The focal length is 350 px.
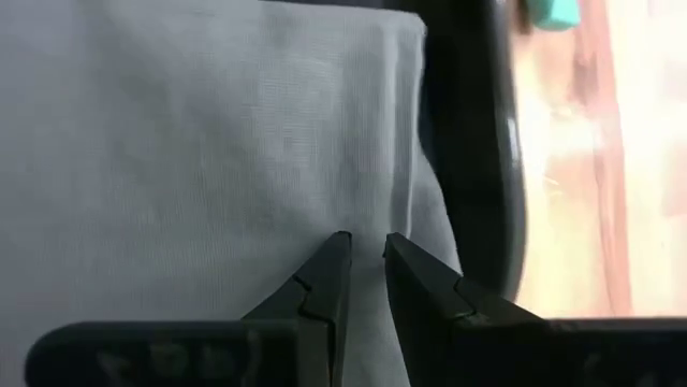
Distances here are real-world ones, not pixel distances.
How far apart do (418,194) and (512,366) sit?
78 millimetres

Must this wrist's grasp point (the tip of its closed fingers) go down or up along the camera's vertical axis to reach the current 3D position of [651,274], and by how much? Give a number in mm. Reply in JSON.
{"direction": "down", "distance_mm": 25}

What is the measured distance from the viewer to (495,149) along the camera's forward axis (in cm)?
10.7

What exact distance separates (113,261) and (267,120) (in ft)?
0.19

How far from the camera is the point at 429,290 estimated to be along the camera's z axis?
7.0 cm

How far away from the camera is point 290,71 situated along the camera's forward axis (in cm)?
10.7

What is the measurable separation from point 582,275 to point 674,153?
3.91 inches

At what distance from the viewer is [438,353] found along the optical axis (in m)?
0.07

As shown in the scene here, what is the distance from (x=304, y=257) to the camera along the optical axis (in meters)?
0.11

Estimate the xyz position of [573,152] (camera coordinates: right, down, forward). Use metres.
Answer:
(0.108, -0.019, 0.161)

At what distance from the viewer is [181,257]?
9.7cm

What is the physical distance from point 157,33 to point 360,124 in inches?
2.47

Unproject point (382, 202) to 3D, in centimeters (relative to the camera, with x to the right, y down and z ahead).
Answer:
(1.3, 0.3, 11.4)

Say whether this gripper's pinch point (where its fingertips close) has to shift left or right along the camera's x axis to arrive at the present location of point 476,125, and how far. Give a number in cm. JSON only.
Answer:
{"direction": "right", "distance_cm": 3.2}

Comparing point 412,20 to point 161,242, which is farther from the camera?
point 412,20

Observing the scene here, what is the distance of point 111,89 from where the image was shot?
0.09m

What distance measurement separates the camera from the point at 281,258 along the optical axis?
106 millimetres

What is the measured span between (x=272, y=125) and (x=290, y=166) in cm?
1.3

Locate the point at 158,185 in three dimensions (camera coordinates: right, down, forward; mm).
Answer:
(-50, -2, 96)

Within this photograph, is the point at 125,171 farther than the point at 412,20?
No

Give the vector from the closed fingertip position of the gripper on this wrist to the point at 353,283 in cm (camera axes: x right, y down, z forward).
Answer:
(-0.7, 1.0, 0.3)

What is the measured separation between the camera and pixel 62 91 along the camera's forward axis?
8.8cm

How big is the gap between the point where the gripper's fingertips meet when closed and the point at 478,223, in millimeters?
35

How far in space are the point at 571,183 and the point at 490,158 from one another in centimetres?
8.0

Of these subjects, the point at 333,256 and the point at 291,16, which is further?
the point at 291,16
